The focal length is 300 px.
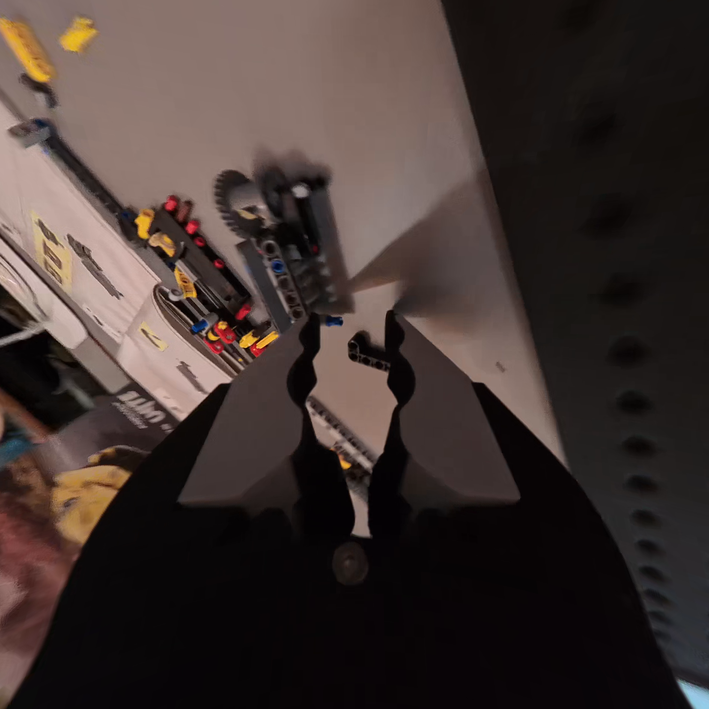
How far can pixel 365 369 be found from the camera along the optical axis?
189 millimetres

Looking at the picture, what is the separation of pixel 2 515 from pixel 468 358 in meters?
0.468

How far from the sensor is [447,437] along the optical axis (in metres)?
0.077

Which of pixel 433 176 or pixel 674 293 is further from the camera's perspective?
pixel 433 176

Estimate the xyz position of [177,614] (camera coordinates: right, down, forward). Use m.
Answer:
(-0.026, 0.038, 0.044)

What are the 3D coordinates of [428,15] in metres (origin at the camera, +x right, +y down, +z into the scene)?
(0.021, -0.096, 0.085)

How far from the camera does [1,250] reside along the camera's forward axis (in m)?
0.365

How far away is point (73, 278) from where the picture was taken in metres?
0.305

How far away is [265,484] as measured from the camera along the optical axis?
6.6cm

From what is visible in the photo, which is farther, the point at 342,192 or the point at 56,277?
the point at 56,277

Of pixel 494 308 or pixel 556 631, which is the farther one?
pixel 494 308

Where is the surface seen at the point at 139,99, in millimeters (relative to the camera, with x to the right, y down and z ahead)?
(-104, -124, 147)

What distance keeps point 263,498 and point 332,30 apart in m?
0.139

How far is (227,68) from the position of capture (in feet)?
0.392

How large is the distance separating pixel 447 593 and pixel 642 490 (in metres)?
0.127

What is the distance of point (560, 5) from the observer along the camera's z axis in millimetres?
61

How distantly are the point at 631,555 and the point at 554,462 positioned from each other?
13.3 cm

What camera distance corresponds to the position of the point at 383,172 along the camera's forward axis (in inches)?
4.56

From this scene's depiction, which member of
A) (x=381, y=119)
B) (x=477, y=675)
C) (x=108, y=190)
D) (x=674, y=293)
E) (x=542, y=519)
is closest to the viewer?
(x=477, y=675)

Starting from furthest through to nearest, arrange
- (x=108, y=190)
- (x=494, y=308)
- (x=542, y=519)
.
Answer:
(x=108, y=190) > (x=494, y=308) > (x=542, y=519)

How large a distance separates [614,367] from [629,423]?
2.5 centimetres

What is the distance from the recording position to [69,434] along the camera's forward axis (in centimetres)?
35.5

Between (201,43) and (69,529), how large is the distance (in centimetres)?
45.2
